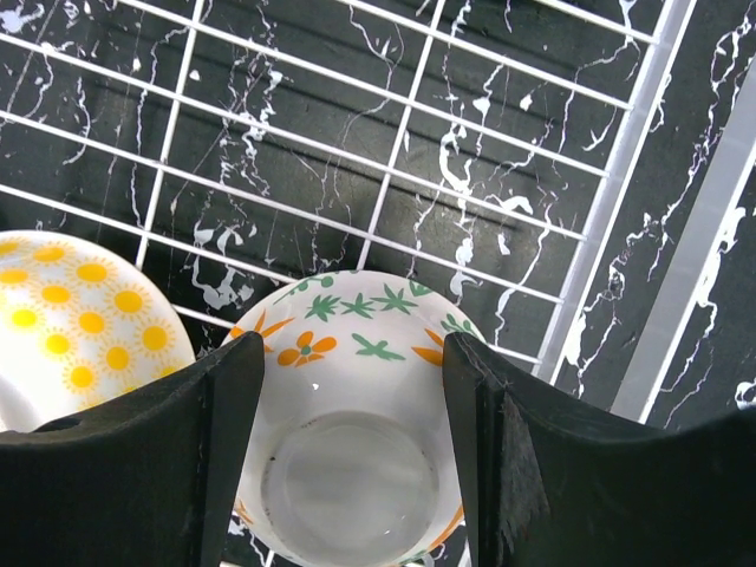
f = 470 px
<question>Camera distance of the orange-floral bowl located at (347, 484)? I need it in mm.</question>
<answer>~133 mm.</answer>
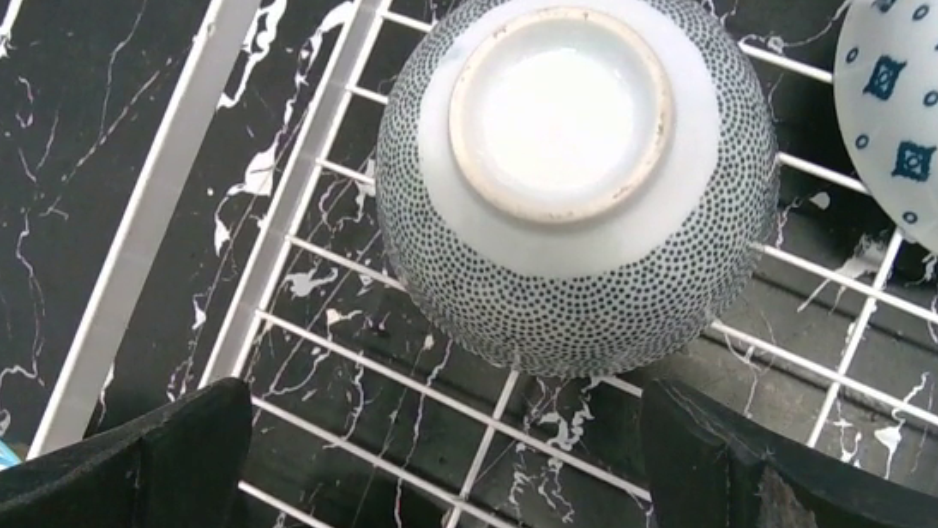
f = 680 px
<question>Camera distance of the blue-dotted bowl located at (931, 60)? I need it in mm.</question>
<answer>~154 mm.</answer>
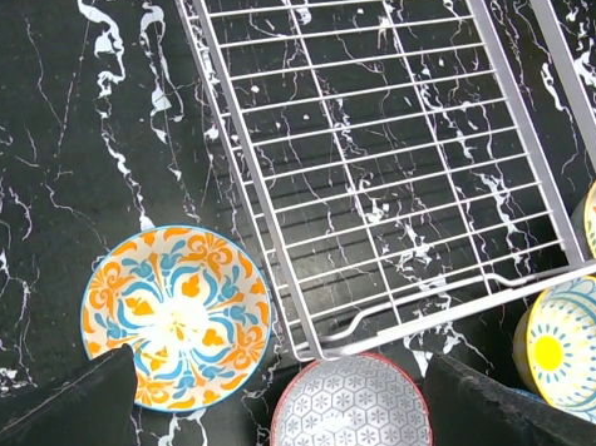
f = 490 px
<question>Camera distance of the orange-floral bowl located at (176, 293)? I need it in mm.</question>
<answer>~362 mm.</answer>
